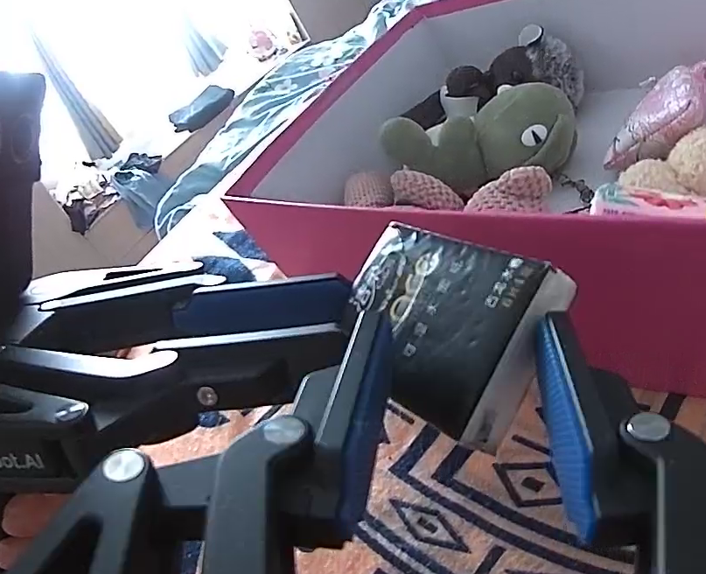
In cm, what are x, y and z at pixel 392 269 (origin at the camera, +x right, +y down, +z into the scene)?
(1.1, -0.5, 14.9)

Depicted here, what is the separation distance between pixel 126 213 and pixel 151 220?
0.127 metres

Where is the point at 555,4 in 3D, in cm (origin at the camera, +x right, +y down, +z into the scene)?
(13.7, -19.5, 31.7)

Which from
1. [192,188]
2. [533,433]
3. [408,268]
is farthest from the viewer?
[192,188]

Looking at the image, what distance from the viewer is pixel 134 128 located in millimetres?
2388

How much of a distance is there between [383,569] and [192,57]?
8.837ft

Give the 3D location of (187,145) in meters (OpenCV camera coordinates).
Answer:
(-0.758, -0.597, 2.283)

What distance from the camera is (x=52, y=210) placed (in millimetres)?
1958

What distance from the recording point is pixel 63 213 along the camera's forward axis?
6.509 feet

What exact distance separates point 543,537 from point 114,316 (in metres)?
0.182

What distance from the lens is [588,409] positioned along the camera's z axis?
8.3cm

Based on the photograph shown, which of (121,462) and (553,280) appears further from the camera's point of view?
(553,280)

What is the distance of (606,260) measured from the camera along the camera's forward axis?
0.491ft

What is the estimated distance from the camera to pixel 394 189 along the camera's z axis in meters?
0.314

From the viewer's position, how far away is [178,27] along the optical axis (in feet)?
7.786

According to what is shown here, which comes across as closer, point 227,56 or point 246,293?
point 246,293

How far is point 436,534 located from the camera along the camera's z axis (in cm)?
21.8

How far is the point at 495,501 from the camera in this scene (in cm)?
21.3

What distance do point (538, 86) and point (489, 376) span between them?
0.801 ft

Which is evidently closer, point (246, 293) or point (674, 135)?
point (246, 293)

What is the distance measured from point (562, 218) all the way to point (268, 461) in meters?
0.111

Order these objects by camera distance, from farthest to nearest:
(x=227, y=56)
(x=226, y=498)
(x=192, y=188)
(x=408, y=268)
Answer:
(x=227, y=56), (x=192, y=188), (x=408, y=268), (x=226, y=498)

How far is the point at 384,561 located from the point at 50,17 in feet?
8.538
